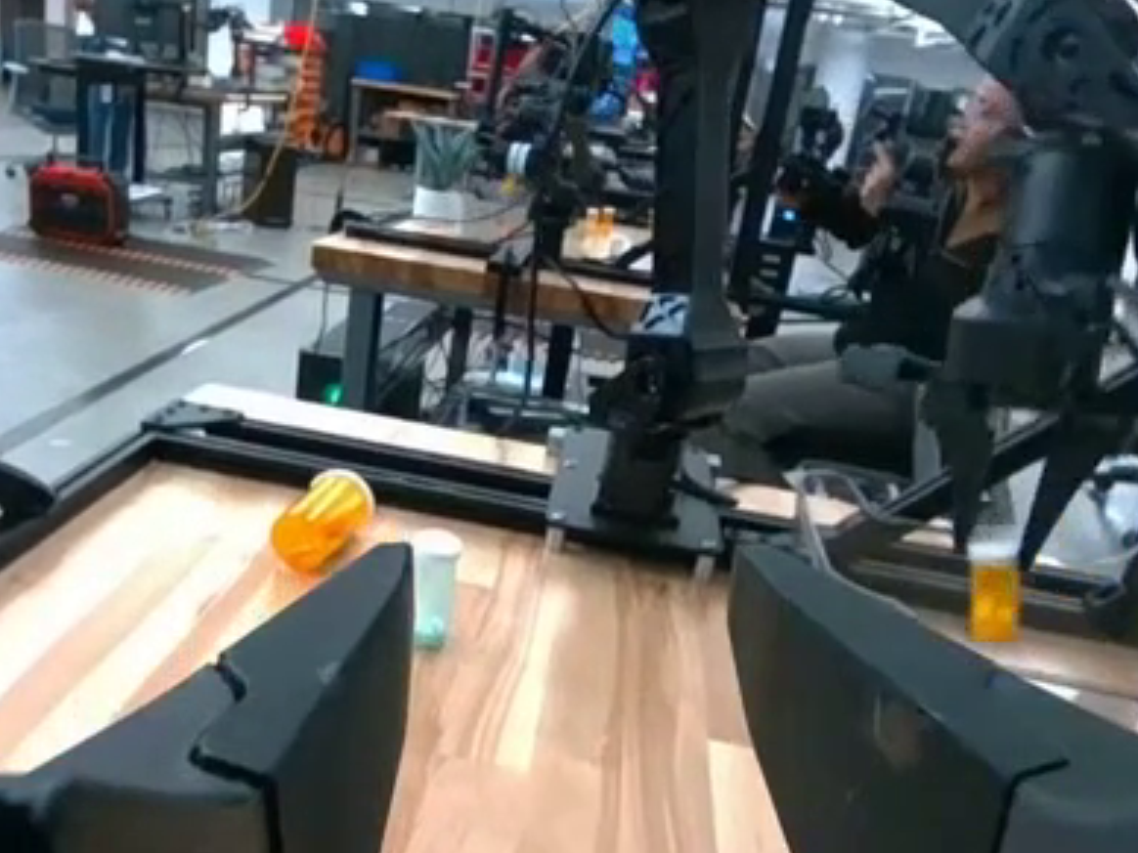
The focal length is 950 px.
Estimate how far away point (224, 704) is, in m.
0.07
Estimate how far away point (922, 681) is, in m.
0.07
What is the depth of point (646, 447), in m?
0.68
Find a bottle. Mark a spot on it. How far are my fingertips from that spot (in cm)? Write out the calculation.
Where the fingertips would meet: pixel (590, 592), depth ≈ 11.0 cm
Bottle: pixel (329, 517), depth ≈ 61.7 cm
Forward = object depth - fingertip depth = 61.7 - 11.0 = 50.7 cm
Right of the fingertips ≈ -12.2 cm
Down from the fingertips ≈ 4.0 cm
Distance = √(forward² + right² + down²) = √(50.7² + (-12.2)² + 4.0²) = 52.3 cm
